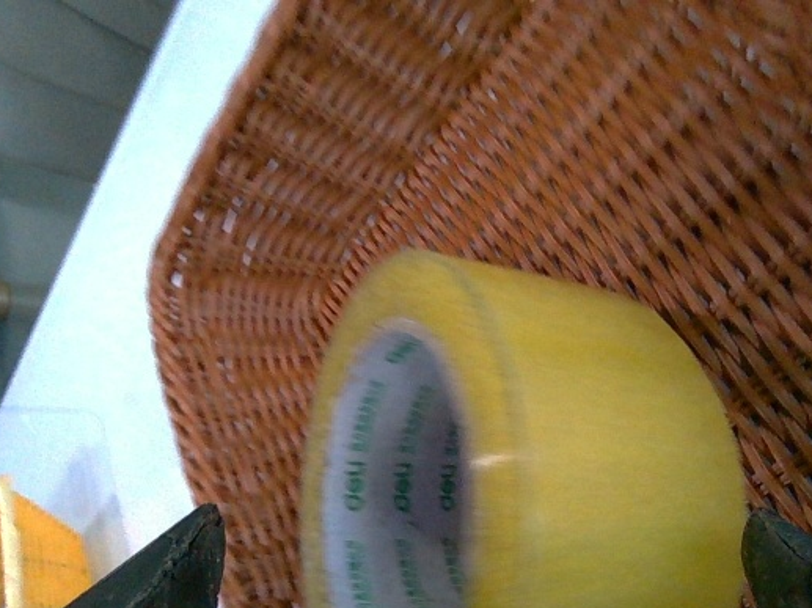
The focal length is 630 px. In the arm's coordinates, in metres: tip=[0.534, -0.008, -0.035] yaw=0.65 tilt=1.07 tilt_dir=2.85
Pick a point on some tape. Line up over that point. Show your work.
Tape: pixel (526, 505)
Going straight down, the gripper lands at: (480, 524)
Gap right in the picture ≈ 0.010 m
Gap up in the picture ≈ 0.002 m
Picture right, in the arm's axes = (cos(yaw), sin(yaw)) = (cos(0.65), sin(0.65)) = (0.796, 0.605)
Picture up, in the arm's axes = (-sin(yaw), cos(yaw)) = (-0.605, 0.796)
Move = gap right × picture right + gap up × picture up = 0.010 × (0.796, 0.605) + 0.002 × (-0.605, 0.796) = (0.007, 0.008) m
Goal = tip + move = (0.534, -0.008) + (0.007, 0.008) = (0.541, 0.000) m
Distance to move = √(0.007² + 0.008²) = 0.011 m
Lined up already (within 0.02 m)? 0.011 < 0.02, so yes
